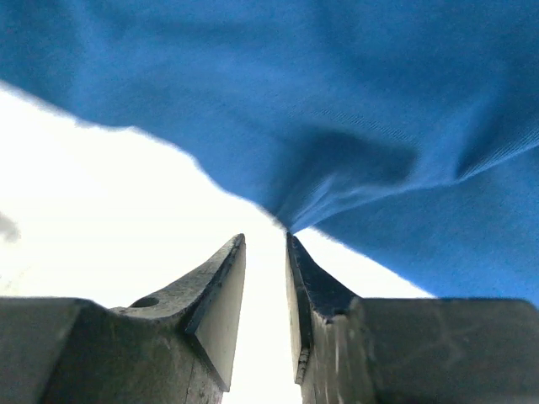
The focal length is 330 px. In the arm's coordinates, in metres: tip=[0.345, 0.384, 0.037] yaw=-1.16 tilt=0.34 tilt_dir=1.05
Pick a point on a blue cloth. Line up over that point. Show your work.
Blue cloth: pixel (375, 122)
Where the gripper would land: (273, 219)
Offset right in the image: about 0.040 m
Offset up in the image: about 0.055 m
Image right, in the arm's axes = (cos(yaw), sin(yaw)) = (cos(-1.16), sin(-1.16)) = (0.399, -0.917)
Image up, in the arm's axes = (-sin(yaw), cos(yaw)) = (0.917, 0.399)
Move = offset right * image right + offset up * image up = 0.040 * (0.399, -0.917) + 0.055 * (0.917, 0.399) = (0.066, -0.015) m
Goal = tip + move = (0.345, 0.384) + (0.066, -0.015) = (0.411, 0.369) m
Length of the move = sqrt(0.066^2 + (-0.015)^2) = 0.068 m
Lined up already (within 0.02 m)? 0.068 >= 0.02, so no
